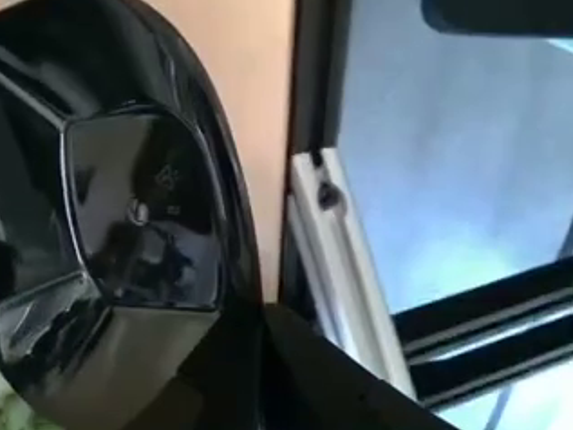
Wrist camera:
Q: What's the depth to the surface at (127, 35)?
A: 10.9 cm.
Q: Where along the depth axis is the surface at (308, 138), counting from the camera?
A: 21.3 cm.
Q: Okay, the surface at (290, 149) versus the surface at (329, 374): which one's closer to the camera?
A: The surface at (329, 374).
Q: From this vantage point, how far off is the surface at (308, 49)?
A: 19.5 cm.
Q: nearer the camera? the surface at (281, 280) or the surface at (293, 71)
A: The surface at (293, 71).
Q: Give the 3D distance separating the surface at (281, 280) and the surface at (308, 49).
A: 9.4 cm.
